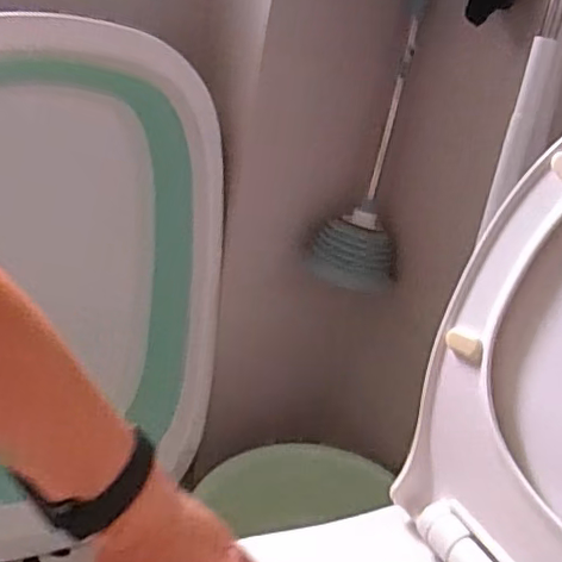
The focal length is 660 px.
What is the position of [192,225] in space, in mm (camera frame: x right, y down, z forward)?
(-143, -93, 1093)

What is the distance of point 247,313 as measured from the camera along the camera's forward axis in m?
1.13

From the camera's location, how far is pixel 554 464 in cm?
50.2

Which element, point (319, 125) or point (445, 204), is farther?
point (319, 125)

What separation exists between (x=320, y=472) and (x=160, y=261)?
42.6cm

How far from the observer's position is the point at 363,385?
1.08m

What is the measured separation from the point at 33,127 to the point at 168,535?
2.316 ft

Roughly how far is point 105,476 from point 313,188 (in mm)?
1184

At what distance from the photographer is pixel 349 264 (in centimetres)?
106.1

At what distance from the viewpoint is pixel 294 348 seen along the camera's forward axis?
3.652 ft

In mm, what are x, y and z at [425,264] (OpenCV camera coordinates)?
(228, -27, 1027)

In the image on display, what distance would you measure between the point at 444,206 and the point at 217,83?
63.2 centimetres

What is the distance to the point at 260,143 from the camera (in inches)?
62.26

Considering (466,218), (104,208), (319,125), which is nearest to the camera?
(466,218)

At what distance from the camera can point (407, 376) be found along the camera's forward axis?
1.05 m

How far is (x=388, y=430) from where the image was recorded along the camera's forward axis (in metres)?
1.07

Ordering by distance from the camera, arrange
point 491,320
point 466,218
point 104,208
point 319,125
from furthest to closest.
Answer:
point 319,125
point 104,208
point 466,218
point 491,320

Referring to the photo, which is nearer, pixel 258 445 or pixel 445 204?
pixel 445 204

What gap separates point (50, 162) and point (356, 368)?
57.7 centimetres

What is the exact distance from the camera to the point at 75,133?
1017mm

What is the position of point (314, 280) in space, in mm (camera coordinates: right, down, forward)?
(57, -4, 1086)

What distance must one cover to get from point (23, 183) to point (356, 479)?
691mm

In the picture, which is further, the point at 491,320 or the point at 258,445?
the point at 258,445
